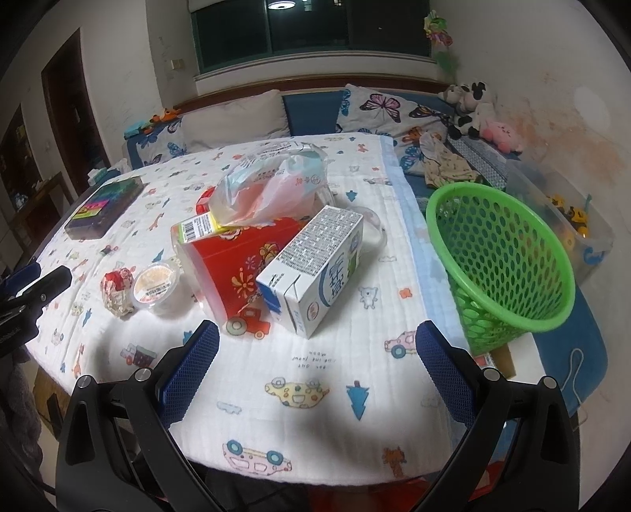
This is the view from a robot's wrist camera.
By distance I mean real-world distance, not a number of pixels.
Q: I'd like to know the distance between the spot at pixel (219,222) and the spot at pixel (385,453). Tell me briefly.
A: Roughly 26.7 cm.
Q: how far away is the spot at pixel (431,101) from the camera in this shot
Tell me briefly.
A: It's 106.0 cm away.
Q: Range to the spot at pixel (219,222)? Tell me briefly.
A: About 24.8 cm from the camera.
